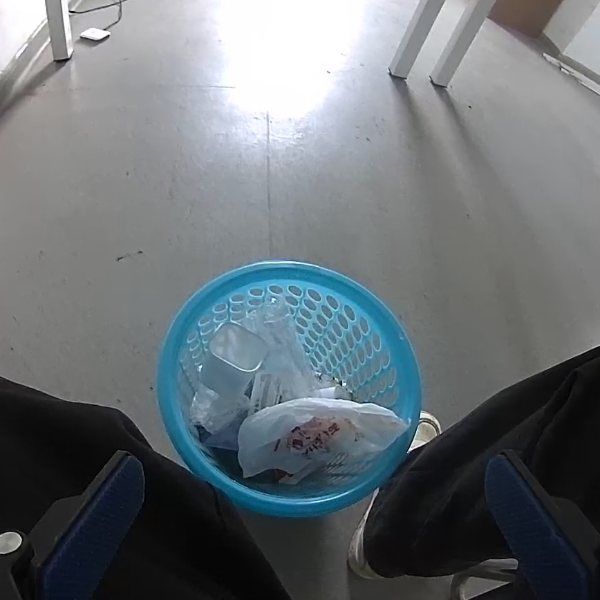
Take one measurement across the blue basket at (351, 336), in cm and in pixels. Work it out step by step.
Actual span ≈ 25.8 cm
Opposite edges: (179, 312), (399, 462)
Span in the image = √((399 − 179)² + (462 − 312)²) = 266 px
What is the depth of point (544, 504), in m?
0.08
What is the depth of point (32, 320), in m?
0.58
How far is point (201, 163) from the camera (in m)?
0.78
